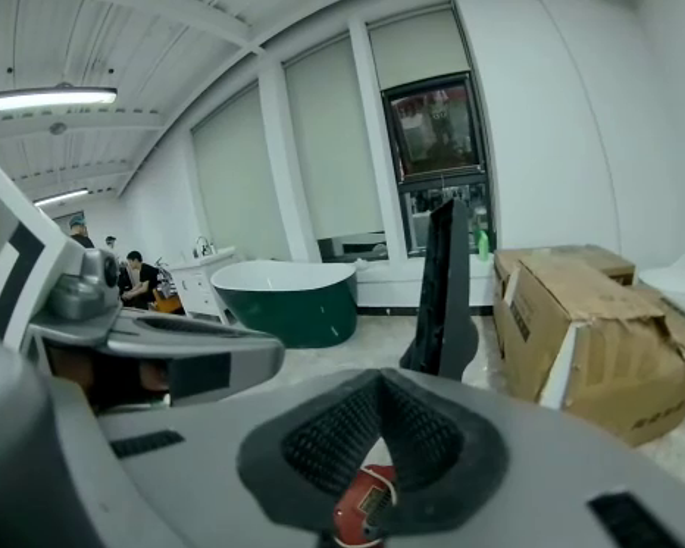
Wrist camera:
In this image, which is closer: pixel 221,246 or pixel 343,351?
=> pixel 343,351
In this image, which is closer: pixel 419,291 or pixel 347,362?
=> pixel 347,362
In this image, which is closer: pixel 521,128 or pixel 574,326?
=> pixel 574,326
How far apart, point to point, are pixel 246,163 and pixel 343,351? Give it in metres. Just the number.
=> 2.13
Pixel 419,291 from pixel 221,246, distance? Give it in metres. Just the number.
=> 2.53
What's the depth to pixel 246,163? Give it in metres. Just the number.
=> 2.21
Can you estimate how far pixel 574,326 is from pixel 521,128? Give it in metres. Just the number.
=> 1.31
